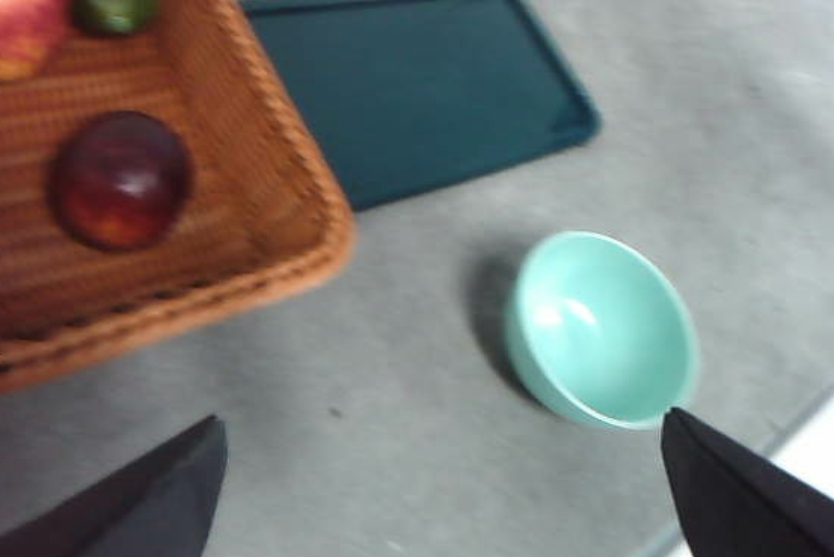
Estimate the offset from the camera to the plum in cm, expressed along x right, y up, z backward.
-14.4, 3.8, -30.5
